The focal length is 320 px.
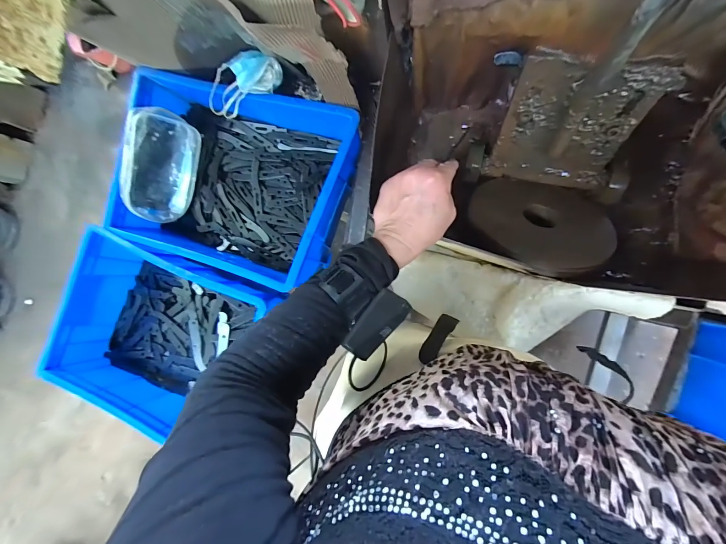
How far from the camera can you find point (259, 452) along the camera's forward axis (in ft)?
0.715

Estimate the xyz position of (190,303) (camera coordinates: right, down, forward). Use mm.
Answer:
(-351, 64, 648)

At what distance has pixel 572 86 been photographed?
36.5 cm

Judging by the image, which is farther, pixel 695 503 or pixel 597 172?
pixel 597 172

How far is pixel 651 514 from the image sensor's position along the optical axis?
139mm

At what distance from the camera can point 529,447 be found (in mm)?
159

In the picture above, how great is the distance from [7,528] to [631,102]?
306.6 centimetres

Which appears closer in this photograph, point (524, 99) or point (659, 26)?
point (659, 26)

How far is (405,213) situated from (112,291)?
0.675 m

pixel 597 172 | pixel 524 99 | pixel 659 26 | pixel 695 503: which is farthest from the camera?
pixel 597 172

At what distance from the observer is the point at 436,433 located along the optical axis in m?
0.175

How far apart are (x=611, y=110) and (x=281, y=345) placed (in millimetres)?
461

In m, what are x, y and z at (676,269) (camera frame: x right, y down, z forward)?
(0.444, -0.004, 0.451)

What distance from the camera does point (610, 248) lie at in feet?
1.375

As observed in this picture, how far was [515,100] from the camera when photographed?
1.310 ft

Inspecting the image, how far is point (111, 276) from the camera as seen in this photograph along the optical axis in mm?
663

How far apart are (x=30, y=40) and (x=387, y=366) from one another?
42.5 cm

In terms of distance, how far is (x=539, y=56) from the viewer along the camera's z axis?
1.141 ft

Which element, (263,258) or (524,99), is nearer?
(524,99)

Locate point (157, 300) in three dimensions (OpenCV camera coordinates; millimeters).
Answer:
(-435, 61, 675)

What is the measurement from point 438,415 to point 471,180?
1.337 feet

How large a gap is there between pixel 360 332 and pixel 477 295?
0.919 ft

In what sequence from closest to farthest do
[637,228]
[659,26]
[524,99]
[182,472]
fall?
[182,472]
[659,26]
[524,99]
[637,228]
